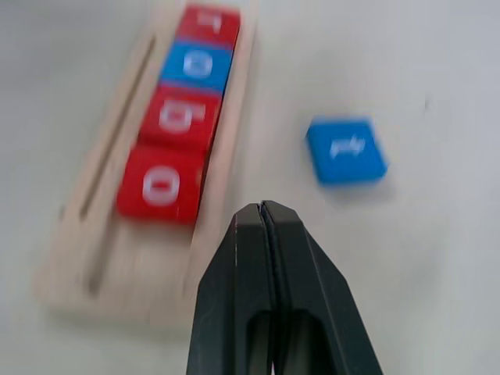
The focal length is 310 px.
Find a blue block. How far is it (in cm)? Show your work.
Pixel: (346, 152)
Opposite edges: (311, 152), (377, 147)
Span in pixels = √((377 - 311)² + (152 - 147)²) = 66 px
Real span ≈ 3.6 cm
Depth = focal length · real span / span in pixels = 310 · 3.6 / 66 = 16.9 cm
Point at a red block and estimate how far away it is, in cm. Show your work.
Pixel: (160, 189)
Opposite edges: (123, 180), (200, 190)
Span in pixels = √((200 - 123)² + (190 - 180)²) = 78 px
Real span ≈ 3.4 cm
Depth = focal length · real span / span in pixels = 310 · 3.4 / 78 = 13.5 cm
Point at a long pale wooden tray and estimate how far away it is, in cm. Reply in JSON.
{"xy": [113, 266], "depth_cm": 13.3}
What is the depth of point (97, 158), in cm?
15.3
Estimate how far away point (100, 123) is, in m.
0.162
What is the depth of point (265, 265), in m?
0.066
